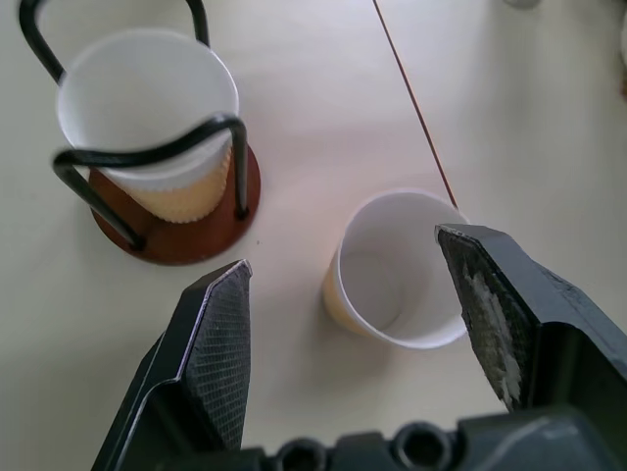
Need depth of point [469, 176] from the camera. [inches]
about 11.6 inches
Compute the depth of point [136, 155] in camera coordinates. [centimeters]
about 14.5 centimeters
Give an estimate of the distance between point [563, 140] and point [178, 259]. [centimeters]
about 32.1 centimeters
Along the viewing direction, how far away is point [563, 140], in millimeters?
about 322 millimeters
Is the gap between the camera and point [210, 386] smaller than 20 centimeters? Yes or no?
yes
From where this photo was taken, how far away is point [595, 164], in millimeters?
about 322 millimeters
